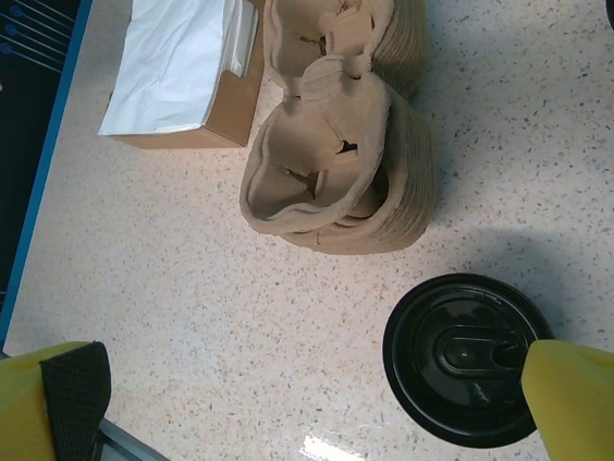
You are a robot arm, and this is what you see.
Would moving the black lid located at (462,330) a bit to the right, as the camera sees it, bring it sideways closer to the brown cup carrier located at (341,174)?
=> no
To get the black lid located at (462,330) more centred, should the arm rotate the camera a bit left?
=> no
